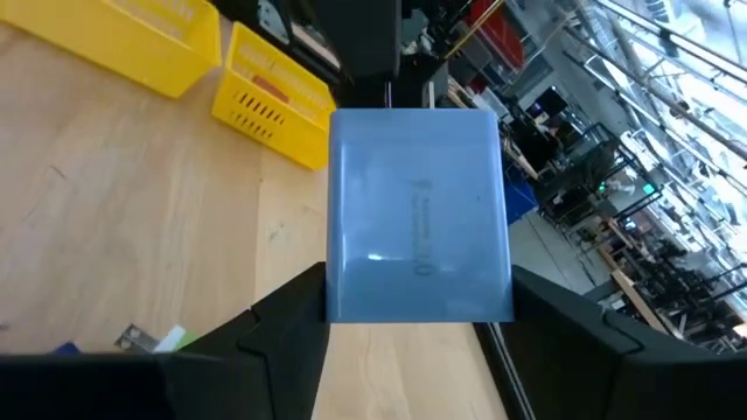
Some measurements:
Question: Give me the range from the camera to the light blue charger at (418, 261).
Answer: 90 millimeters

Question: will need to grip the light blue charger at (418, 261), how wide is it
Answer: 43 millimeters

